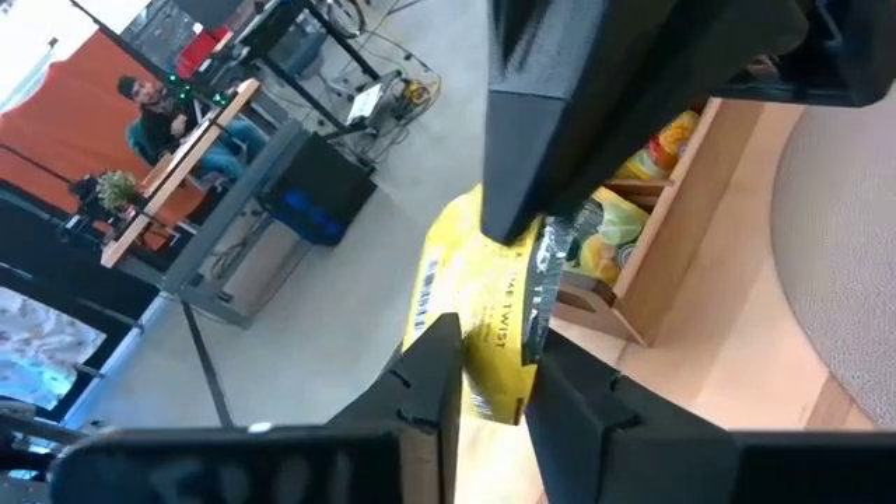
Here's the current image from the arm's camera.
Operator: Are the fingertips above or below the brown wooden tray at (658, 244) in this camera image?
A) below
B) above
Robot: A
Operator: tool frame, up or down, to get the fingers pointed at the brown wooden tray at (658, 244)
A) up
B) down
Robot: B
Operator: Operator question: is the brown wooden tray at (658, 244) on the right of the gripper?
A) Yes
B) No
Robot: A
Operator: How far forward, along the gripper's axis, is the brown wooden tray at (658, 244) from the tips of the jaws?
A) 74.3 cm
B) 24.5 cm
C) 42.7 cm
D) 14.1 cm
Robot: D
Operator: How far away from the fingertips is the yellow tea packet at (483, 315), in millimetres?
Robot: 9 mm
